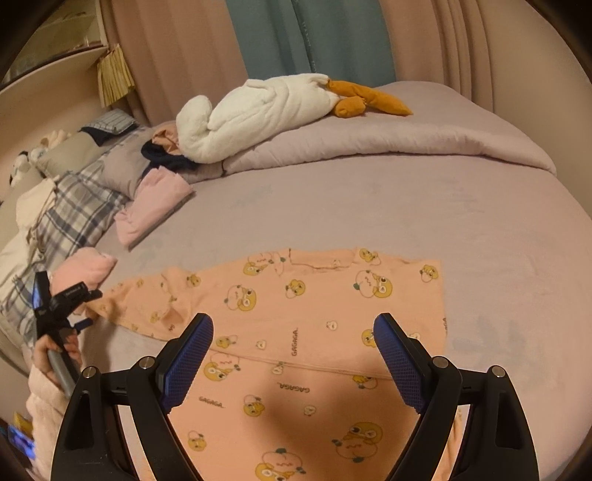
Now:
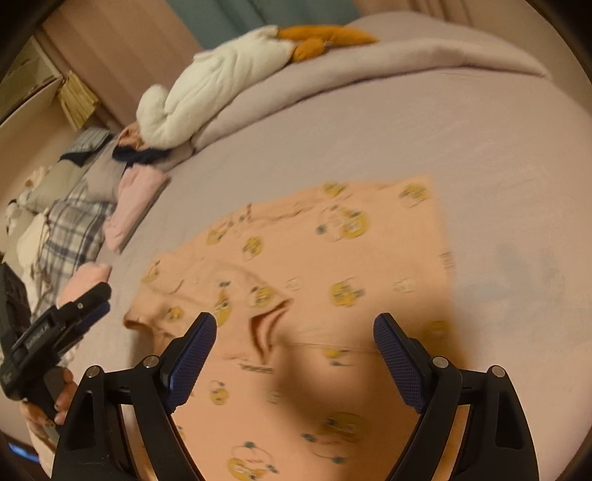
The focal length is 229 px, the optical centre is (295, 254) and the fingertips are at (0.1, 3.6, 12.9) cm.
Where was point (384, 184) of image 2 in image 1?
[406, 260]
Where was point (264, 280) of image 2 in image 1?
[306, 318]
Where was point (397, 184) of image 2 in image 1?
[416, 263]
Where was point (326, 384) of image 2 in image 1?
[354, 401]
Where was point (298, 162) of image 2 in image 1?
[334, 221]
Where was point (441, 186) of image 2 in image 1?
[447, 269]
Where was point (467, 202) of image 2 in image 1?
[463, 284]
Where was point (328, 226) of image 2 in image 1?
[362, 285]
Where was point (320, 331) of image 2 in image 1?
[353, 362]
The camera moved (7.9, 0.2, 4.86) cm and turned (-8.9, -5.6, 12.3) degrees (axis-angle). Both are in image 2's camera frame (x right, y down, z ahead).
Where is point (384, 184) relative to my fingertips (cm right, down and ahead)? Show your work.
Same point in image 1: (406, 260)
Lens distortion: too large to triangulate
Depth by eye ≈ 21.3 cm
Right of the camera ≈ 9.1 cm
Down from the camera ≈ -7.1 cm
From the fingertips = (right, down, depth) − fingertips = (9.1, -7.1, 21.3) − (0.1, 3.6, 12.9) = (9.0, -10.7, 8.4) cm
Between the fingers? no
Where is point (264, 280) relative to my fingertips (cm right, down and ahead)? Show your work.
Same point in image 1: (306, 318)
Lens distortion: small
Corrected for the turn = (306, 318) rotated by (8.9, 5.6, -12.3) degrees = (337, 276)
Disparity in x = 337 − 264 = 73 px
Pixels from centre = 337 − 295 = 42 px
Depth = (focal length × move right − pixels from centre × move ahead) ÷ disparity = (229 × 7.9 − 42 × 4.86) ÷ 73 = (1809.1 − 204.12) ÷ 73 = 1604.98 ÷ 73 = 22.0 cm
Right of the camera = (x − centre x) × depth ÷ focal length = (264 − 295) × 22.0 ÷ 229 = -3.0 cm
Down from the camera = (y − centre y) × depth ÷ focal length = (280 − 254) × 22.0 ÷ 229 = 2.5 cm
From the fingertips = (right, down, depth) − fingertips = (-3.0, 2.5, 22.0) − (0.1, 3.6, 12.9) = (-3.1, -1.1, 9.1) cm
Between the fingers? no
